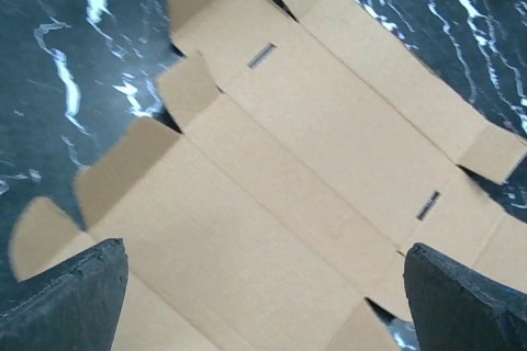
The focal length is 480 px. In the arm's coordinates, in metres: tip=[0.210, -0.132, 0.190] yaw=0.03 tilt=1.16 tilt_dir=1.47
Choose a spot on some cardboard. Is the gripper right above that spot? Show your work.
Cardboard: pixel (268, 207)
Where the gripper would land: (195, 288)
Gap right in the image ≈ 0.050 m
Gap up in the image ≈ 0.058 m
Image right, in the arm's axes = (cos(yaw), sin(yaw)) = (cos(0.03), sin(0.03)) = (1.000, 0.030)
Image up, in the arm's axes = (-sin(yaw), cos(yaw)) = (-0.030, 1.000)
Move = gap right × image right + gap up × image up = 0.050 × (1.000, 0.030) + 0.058 × (-0.030, 1.000) = (0.048, 0.060) m
Target = tip + move = (0.210, -0.132) + (0.048, 0.060) = (0.258, -0.072) m
Distance to move = √(0.048² + 0.060²) = 0.077 m
Lined up (within 0.02 m)? 0.077 ≥ 0.02, so no
